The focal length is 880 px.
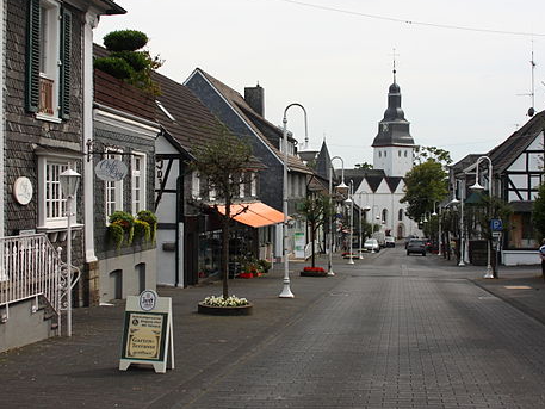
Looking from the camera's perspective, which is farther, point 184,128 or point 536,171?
point 536,171

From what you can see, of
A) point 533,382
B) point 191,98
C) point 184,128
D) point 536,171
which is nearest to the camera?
point 533,382

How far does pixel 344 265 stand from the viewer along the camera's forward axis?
53338 mm

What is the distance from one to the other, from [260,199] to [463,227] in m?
12.3

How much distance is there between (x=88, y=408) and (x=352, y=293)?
19.9 metres

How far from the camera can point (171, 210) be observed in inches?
1176

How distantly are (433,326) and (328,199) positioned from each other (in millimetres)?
22902

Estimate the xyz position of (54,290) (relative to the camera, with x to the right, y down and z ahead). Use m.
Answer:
(-3.69, 1.45, 14.93)

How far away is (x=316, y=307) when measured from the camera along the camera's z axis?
23491 millimetres

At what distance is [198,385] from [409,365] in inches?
138

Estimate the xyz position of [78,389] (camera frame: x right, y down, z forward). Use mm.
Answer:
(-2282, 2169, 10397)

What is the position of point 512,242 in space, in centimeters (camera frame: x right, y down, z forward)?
(1418, 225, 5241)

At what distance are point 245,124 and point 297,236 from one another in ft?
24.7

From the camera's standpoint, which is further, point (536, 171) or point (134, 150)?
point (536, 171)

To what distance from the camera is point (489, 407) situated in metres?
9.85

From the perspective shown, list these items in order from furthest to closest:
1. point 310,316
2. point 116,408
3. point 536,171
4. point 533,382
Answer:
point 536,171
point 310,316
point 533,382
point 116,408

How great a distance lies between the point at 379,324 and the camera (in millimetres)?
18713

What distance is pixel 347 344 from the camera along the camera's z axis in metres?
15.5

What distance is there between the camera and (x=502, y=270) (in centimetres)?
4639

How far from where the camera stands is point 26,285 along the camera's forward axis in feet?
45.0

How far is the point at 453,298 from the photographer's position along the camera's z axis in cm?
2665

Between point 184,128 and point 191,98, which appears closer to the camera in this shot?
point 184,128

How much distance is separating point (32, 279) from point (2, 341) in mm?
1385
